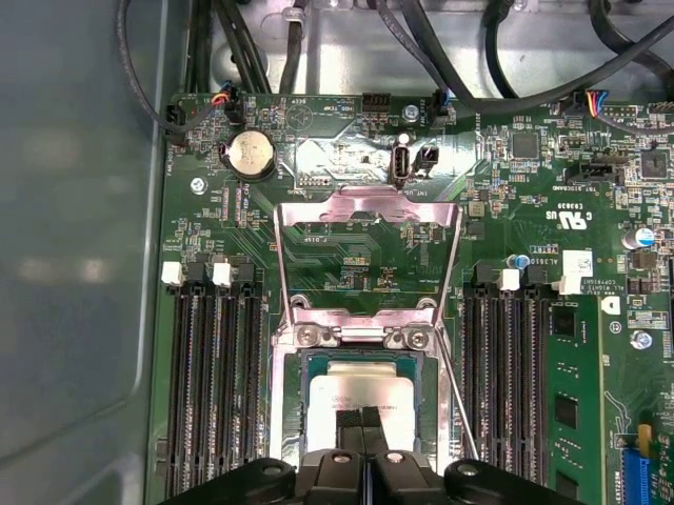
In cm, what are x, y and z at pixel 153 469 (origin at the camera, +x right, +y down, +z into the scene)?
(-7.7, 9.0, 17.5)

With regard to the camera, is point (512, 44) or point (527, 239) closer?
point (527, 239)

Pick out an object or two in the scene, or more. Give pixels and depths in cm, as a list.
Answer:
- cpu cover (369, 201): 17.9 cm

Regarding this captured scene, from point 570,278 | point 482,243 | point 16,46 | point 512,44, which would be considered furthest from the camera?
point 512,44

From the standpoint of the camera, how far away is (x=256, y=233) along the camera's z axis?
0.185 meters

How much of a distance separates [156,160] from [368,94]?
98mm

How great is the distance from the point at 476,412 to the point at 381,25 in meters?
0.189

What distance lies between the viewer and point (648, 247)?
183 mm

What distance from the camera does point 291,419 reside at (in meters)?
0.176

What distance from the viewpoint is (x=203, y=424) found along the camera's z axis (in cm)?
17.6

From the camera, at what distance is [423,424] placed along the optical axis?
174 mm

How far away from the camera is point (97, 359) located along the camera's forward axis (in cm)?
14.4

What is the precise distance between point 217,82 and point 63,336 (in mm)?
142

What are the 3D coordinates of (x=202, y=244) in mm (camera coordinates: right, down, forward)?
(-59, -5, 185)

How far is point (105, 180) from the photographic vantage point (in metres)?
0.147

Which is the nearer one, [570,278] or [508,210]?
[570,278]

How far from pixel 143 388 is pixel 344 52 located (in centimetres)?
18.3

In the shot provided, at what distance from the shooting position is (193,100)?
0.191m
